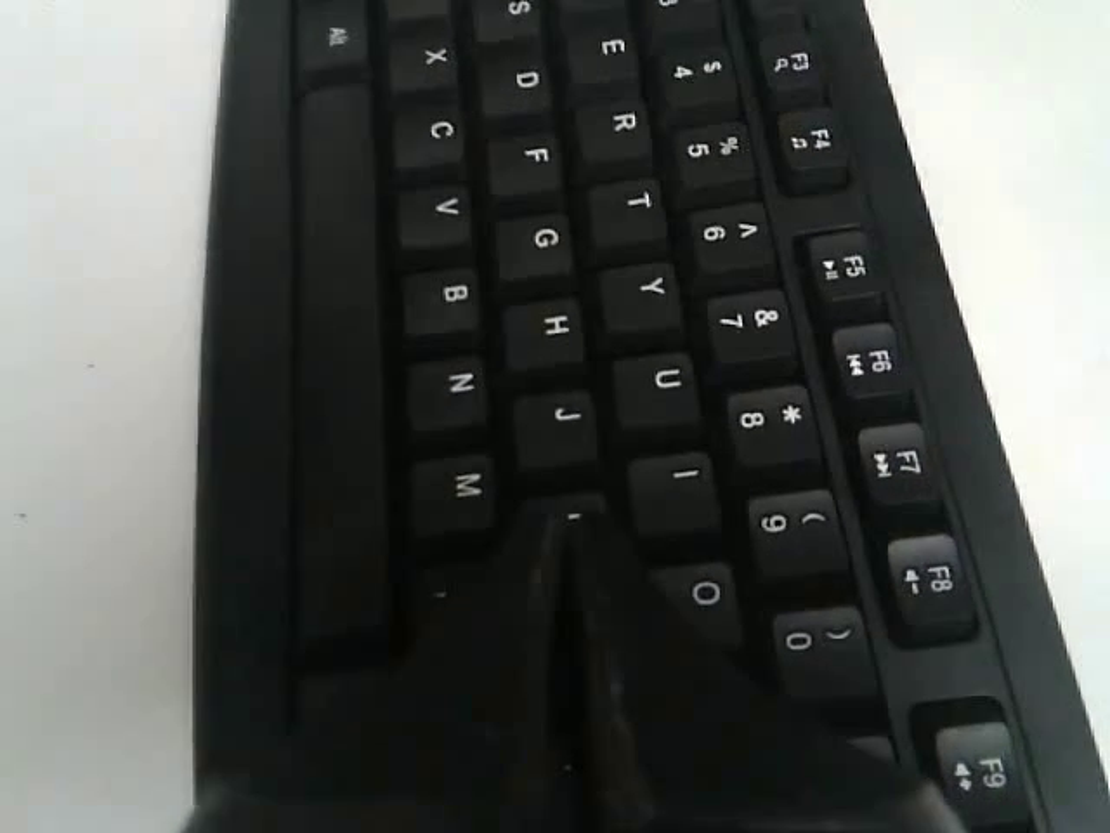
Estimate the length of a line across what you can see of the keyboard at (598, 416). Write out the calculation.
Real size ≈ 14.5 cm
Edge pixels: (202, 416), (991, 416)
Size in the image = 991 - 202 = 789 px
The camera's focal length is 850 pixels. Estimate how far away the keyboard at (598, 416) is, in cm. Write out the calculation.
Depth = focal length · real size / size in the image = 850 · 14.5 / 789 = 15.6 cm
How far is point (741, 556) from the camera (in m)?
0.14
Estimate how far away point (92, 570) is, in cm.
16.9
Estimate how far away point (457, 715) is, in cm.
6.6
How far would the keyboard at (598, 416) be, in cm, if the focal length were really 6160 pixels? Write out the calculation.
Depth = focal length · real size / size in the image = 6160 · 14.5 / 789 = 113.2 cm
